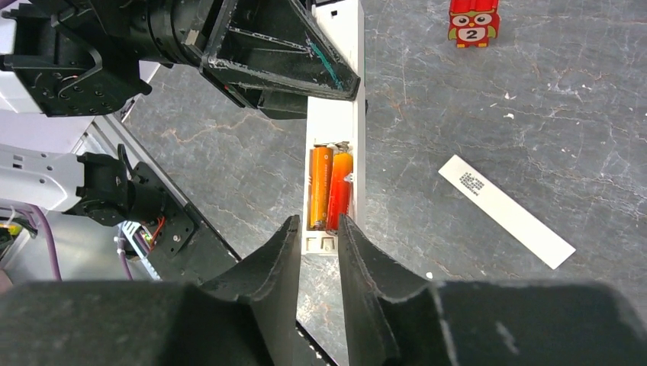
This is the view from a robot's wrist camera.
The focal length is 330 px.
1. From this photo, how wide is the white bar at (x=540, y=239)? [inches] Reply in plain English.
The white bar at (x=540, y=239) is approximately 1.1 inches in width.
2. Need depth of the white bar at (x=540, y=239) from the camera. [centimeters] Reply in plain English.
The white bar at (x=540, y=239) is at a depth of 33.3 centimeters.
